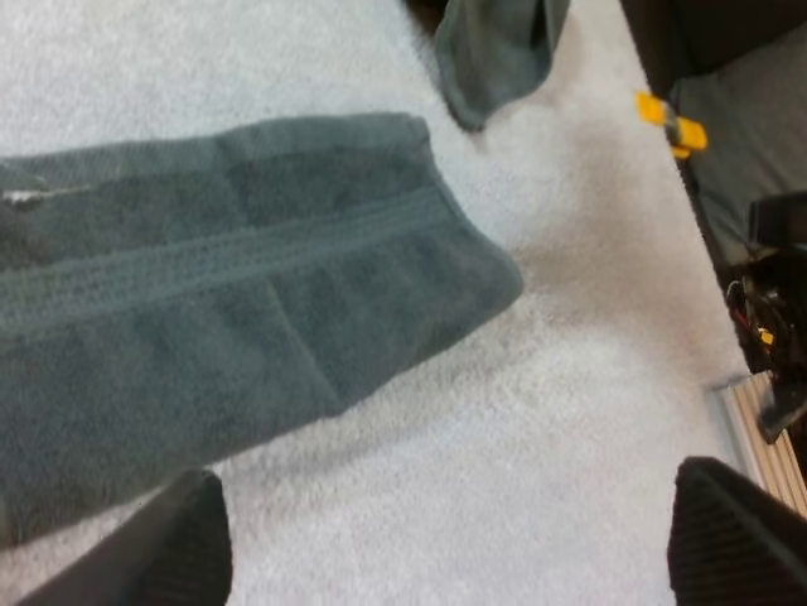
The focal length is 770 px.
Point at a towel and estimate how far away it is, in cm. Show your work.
Position in the image: (214, 293)
Endpoints: (151, 141), (271, 437)
Size in the image = √((271 − 151)² + (437 − 141)²) = 319 px
Physical size ≈ 13.7 cm
Distance from the camera = focal length × physical size ÷ size in the image = 770 × 13.7 ÷ 319 = 33.1 cm
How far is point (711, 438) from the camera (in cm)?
57.9
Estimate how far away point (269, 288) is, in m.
0.350
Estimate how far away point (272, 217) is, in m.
0.362
